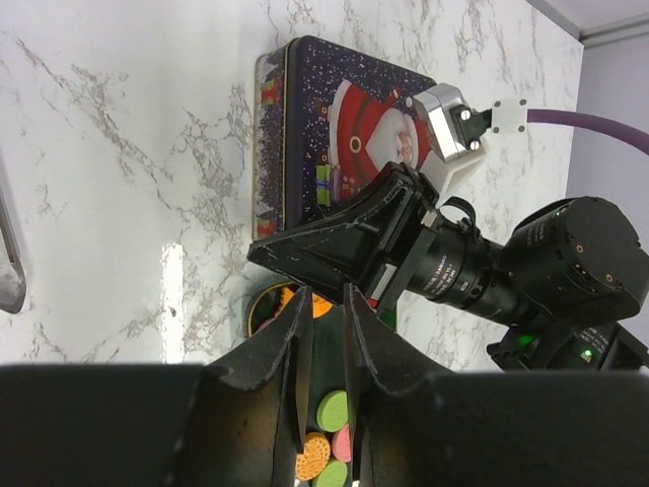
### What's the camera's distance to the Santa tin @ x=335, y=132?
30.7 centimeters.

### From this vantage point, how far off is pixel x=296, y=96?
Pixel x=296, y=96 sits about 28.7 centimeters away.

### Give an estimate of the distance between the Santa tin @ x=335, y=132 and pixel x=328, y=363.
roughly 24.0 centimeters

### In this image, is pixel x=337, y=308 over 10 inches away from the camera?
Yes

